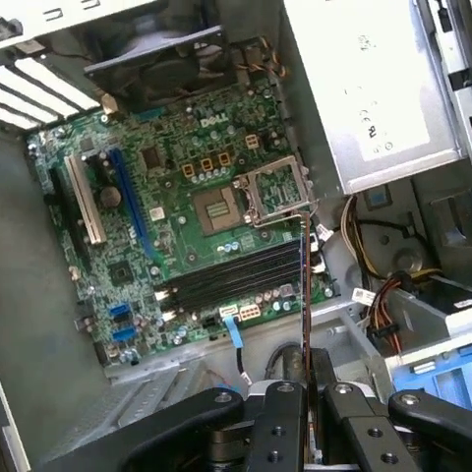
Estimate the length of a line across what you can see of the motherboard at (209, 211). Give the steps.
Actual span ≈ 24.7 cm
Edges: (64, 251), (309, 185)
Span in the image = √((309 − 64)² + (251 − 185)²) = 254 px
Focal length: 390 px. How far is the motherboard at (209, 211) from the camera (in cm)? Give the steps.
Depth = focal length × actual span ÷ span in the image = 390 × 24.7 ÷ 254 = 37.9 cm
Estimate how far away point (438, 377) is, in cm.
24.0
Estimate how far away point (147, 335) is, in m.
0.39
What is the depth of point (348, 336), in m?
0.40
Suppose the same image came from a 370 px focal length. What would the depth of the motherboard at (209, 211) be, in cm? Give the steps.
Depth = focal length × actual span ÷ span in the image = 370 × 24.7 ÷ 254 = 36.0 cm
